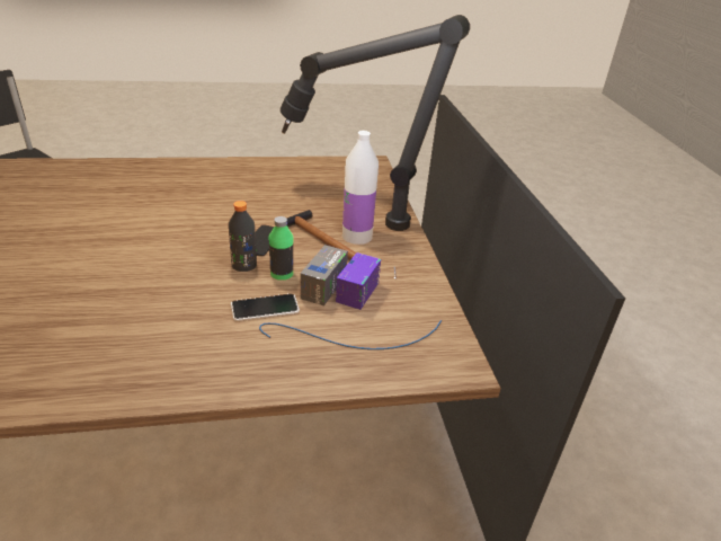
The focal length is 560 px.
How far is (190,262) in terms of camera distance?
147.1cm

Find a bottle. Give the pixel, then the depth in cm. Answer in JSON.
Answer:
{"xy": [281, 250], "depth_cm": 137.8}

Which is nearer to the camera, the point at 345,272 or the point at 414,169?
the point at 345,272

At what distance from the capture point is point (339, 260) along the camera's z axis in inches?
54.23

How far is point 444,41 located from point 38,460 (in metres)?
1.850

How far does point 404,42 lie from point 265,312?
2.449ft

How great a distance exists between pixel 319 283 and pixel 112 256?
57.7 centimetres

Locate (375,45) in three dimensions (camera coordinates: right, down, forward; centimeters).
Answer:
(3.9, -57.3, 143.5)

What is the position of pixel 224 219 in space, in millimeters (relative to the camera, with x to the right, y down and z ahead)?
(-401, -152, 1663)

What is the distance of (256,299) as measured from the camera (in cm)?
134.5

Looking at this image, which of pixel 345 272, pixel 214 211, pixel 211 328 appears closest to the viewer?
pixel 211 328

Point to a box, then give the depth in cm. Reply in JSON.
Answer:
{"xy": [357, 281], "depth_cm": 131.7}

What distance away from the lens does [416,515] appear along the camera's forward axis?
1830 millimetres

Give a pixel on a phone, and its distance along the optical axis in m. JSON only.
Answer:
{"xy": [264, 307], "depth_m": 1.323}

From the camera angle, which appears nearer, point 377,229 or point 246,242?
point 246,242

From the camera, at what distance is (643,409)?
7.459ft

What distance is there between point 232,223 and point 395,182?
0.482 m

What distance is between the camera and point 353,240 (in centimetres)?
158.8

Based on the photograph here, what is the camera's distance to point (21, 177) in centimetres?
180.2

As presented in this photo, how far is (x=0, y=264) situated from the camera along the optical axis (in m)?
1.412
